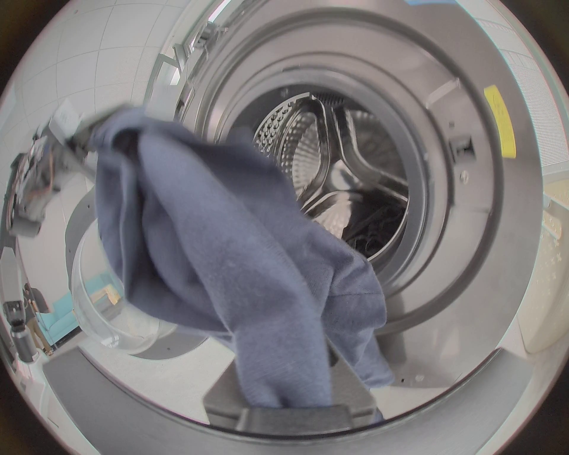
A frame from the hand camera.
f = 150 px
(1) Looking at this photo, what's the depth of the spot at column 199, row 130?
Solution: 23.4 cm
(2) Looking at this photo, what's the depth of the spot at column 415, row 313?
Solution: 13.6 cm
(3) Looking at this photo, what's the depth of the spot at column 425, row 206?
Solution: 10.4 cm
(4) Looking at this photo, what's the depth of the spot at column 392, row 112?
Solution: 9.1 cm
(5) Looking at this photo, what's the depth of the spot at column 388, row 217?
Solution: 27.9 cm
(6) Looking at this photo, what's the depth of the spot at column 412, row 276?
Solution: 13.0 cm
